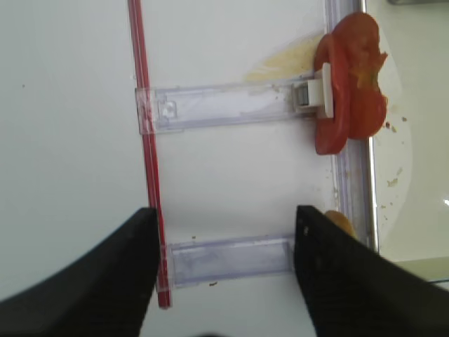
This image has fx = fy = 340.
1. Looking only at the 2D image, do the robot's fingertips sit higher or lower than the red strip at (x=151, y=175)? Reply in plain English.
In the 2D image, the robot's fingertips appear lower than the red strip at (x=151, y=175).
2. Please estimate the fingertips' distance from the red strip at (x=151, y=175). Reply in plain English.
Distance from the fingertips to the red strip at (x=151, y=175): 7.6 inches.
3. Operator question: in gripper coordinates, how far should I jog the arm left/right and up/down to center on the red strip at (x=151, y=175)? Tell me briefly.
Move 2.5 inches left and 2.3 inches down.
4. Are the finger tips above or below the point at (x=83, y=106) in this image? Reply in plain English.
In the image, the finger tips are below the point at (x=83, y=106).
